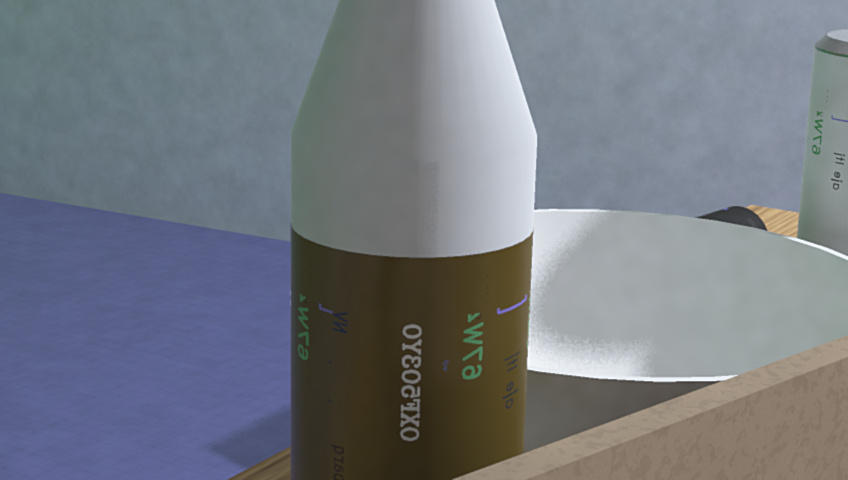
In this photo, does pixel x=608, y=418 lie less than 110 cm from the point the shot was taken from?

yep

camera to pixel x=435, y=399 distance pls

37.5 cm

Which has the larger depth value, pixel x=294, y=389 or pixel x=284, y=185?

pixel x=284, y=185

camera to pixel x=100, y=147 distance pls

374.0 cm

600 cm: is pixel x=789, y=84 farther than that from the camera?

nope

